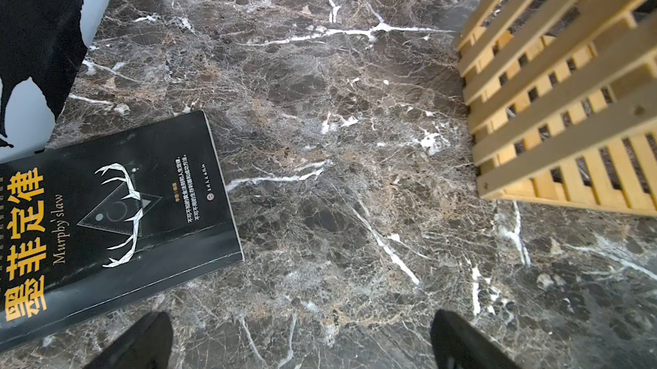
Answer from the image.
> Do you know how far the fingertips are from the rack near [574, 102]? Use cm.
24.4 centimetres
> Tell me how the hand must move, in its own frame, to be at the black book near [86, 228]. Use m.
0.181 metres to the left / 0.059 metres down / 0.123 metres forward
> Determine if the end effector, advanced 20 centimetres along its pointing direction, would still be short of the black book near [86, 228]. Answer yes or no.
No
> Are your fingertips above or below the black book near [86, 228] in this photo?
Below
